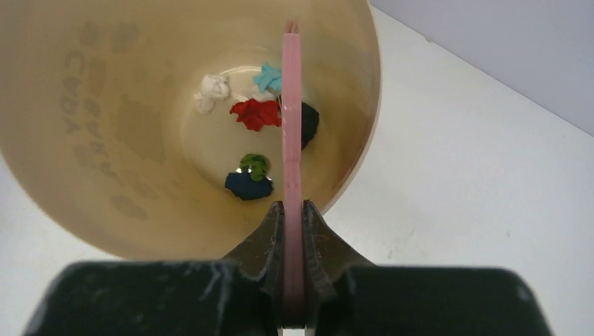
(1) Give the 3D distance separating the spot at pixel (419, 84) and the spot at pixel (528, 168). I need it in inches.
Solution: 7.4
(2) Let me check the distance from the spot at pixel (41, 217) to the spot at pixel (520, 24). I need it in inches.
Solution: 25.7
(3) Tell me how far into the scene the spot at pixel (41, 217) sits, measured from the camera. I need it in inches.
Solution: 16.5
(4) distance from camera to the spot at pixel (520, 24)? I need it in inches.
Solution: 13.0
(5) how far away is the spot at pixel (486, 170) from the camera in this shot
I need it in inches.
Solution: 16.1
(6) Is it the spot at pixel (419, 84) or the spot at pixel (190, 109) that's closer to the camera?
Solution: spot at pixel (190, 109)
